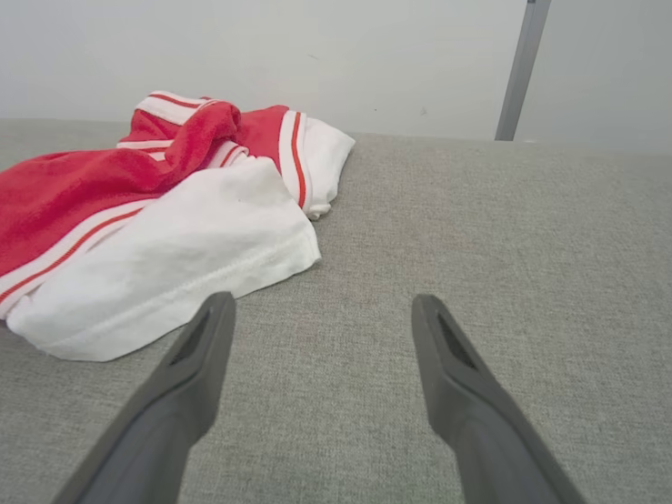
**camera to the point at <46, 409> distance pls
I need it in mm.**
Approx. 174 millimetres

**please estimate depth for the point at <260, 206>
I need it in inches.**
Approx. 9.0 inches

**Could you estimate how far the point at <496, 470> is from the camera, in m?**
Approx. 0.068 metres

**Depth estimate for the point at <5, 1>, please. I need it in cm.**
Approx. 57.9 centimetres

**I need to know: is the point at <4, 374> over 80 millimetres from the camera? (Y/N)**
Y

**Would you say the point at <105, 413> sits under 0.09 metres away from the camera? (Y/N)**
N

